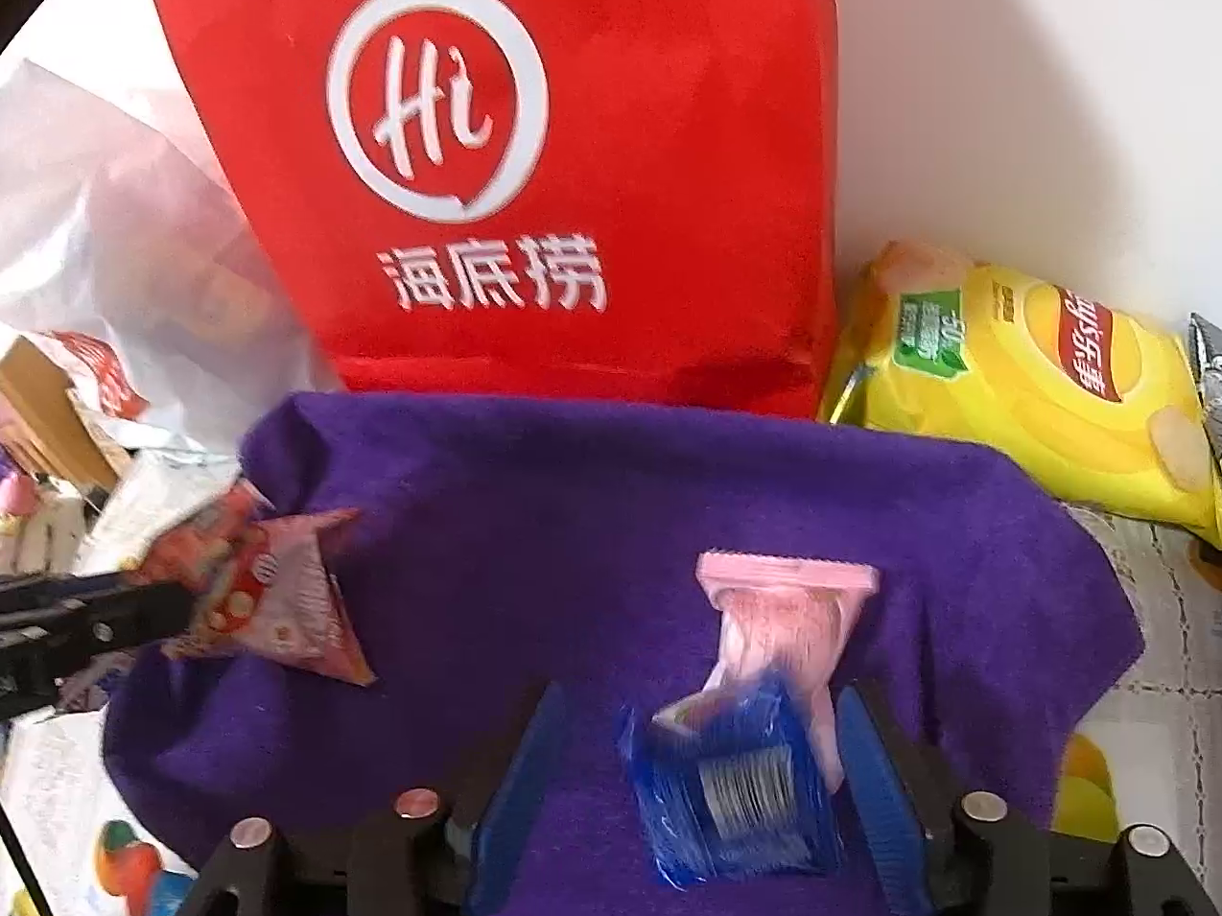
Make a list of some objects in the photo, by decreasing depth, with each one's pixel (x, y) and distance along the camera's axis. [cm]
1. pink snack packet: [797, 618], 16.6 cm
2. blue package: [727, 783], 13.5 cm

